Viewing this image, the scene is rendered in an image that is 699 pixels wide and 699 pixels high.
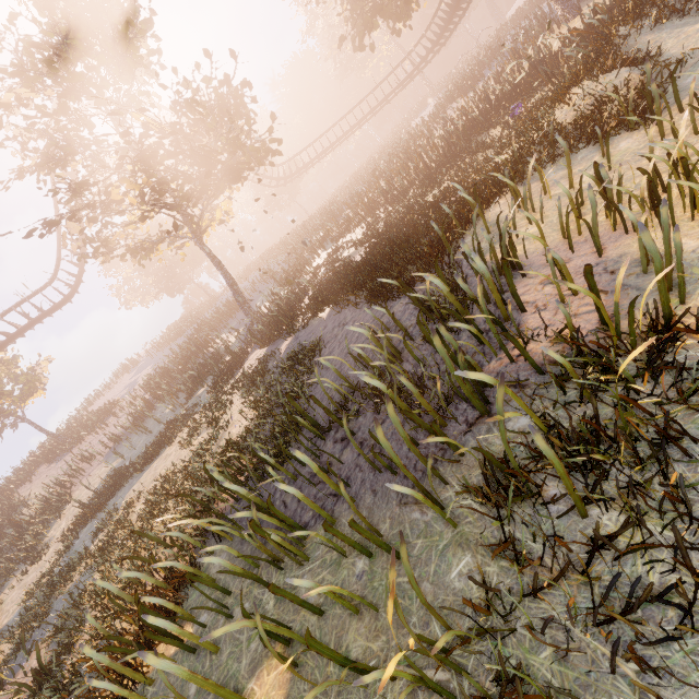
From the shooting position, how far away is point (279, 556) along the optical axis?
461cm

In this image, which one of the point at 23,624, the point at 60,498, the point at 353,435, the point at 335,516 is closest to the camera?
the point at 335,516

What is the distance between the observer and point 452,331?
17.6ft

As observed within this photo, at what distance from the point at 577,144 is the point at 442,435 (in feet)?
28.5

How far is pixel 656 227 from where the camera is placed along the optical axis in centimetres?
491

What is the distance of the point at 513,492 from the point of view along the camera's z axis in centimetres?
291

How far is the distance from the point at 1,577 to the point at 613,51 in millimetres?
32083

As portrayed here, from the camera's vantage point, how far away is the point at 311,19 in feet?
159

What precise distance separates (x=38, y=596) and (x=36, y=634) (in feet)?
7.65

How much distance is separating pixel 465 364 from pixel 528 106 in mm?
15057

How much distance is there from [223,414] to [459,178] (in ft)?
39.5

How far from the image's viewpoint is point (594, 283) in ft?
10.7

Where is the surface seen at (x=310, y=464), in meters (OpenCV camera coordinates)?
(-0.46, 1.36, 4.12)

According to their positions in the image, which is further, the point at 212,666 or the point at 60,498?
the point at 60,498

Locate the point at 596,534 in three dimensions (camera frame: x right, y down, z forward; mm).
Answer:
(1398, 1046, 1975)

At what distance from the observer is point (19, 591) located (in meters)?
14.1

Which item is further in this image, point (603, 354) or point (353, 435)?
point (353, 435)

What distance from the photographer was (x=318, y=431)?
5961 millimetres

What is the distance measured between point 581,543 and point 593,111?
35.2 ft

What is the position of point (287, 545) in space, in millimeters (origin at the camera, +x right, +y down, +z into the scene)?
(-715, 2272, 4051)

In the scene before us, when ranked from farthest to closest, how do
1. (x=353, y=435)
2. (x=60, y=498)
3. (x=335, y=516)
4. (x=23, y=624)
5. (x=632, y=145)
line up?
(x=60, y=498)
(x=23, y=624)
(x=632, y=145)
(x=353, y=435)
(x=335, y=516)

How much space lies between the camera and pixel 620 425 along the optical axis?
2773mm

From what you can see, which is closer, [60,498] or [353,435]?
[353,435]
